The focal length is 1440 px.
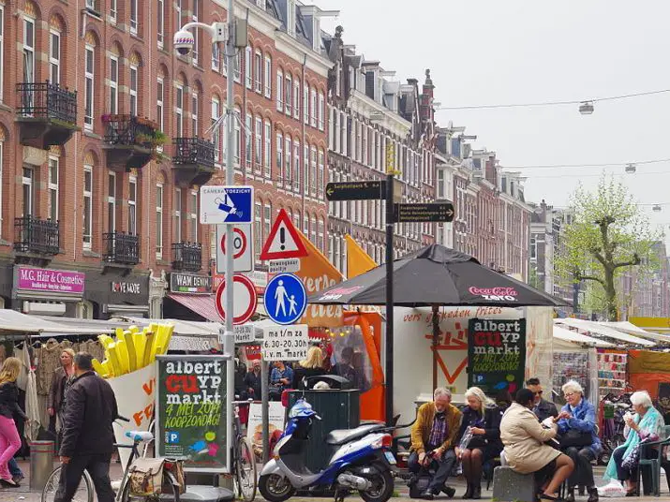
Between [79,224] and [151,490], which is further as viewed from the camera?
[79,224]

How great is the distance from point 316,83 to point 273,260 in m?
51.9

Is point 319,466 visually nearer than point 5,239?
Yes

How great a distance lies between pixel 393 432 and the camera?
18.2 metres

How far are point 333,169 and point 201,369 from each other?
55970mm

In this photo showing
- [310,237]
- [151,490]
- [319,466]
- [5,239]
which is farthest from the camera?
[310,237]

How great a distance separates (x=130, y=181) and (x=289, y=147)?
1906cm

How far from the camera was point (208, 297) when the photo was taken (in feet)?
164

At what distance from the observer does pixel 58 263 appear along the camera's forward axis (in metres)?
39.0

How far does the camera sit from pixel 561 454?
15.5 m

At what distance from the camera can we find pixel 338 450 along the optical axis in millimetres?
14996

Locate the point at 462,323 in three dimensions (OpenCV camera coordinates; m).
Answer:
(1.76, 1.00, 19.91)

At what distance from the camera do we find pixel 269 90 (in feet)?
196

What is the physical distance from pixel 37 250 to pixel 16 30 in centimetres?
557

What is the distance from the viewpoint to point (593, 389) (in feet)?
82.2

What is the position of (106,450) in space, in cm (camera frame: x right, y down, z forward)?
(-197, 173, 1251)

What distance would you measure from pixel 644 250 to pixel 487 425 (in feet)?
201

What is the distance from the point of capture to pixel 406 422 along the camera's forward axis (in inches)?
773

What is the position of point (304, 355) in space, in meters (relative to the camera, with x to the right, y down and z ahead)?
(-0.35, 1.17, 16.23)

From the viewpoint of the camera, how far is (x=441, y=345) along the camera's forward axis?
19.9 metres

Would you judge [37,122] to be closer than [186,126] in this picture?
Yes

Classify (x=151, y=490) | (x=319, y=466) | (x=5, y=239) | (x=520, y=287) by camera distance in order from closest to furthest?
(x=151, y=490), (x=319, y=466), (x=520, y=287), (x=5, y=239)

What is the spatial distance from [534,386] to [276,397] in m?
5.86
